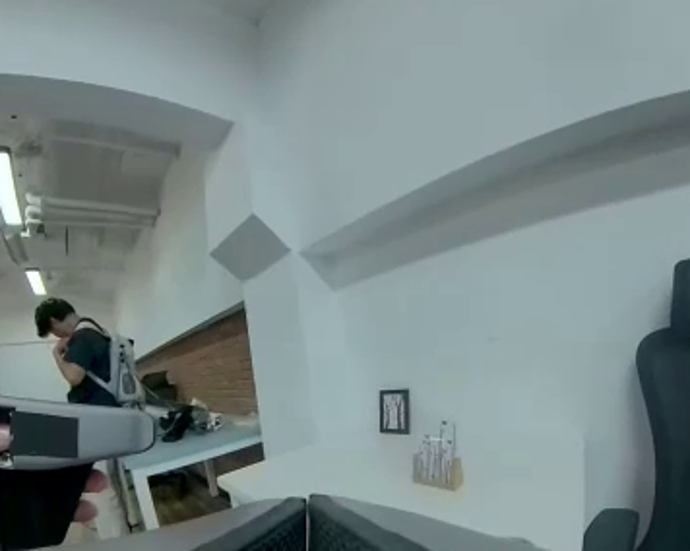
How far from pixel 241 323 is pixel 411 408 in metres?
1.218

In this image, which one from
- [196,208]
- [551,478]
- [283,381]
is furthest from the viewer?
[196,208]

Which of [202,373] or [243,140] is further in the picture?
[202,373]

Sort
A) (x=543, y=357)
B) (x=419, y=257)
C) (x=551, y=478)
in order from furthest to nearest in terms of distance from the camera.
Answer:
(x=419, y=257)
(x=543, y=357)
(x=551, y=478)

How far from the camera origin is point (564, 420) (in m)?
0.623

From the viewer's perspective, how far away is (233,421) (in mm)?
1395

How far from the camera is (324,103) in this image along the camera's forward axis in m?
1.138

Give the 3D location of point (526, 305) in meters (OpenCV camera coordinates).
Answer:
(0.496, 0.061, 0.754)

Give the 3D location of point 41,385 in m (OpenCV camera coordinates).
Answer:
(-4.257, 1.250, 2.670)

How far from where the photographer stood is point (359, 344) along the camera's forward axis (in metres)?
1.105

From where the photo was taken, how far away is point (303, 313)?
1.068 m

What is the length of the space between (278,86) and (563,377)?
5.309ft

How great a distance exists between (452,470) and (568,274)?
0.576m

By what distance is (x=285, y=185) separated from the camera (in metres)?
1.225

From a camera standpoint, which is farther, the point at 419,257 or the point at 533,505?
the point at 419,257

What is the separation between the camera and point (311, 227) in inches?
43.85

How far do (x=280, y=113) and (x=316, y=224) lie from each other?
644 millimetres

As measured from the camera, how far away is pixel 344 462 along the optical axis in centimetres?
68.8

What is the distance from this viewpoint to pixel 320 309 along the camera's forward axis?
3.727ft

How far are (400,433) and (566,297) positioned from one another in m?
0.650

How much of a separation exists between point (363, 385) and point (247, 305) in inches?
25.95

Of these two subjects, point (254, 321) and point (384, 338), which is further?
point (254, 321)

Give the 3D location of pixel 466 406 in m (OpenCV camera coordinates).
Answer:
(0.379, 0.378, 0.805)
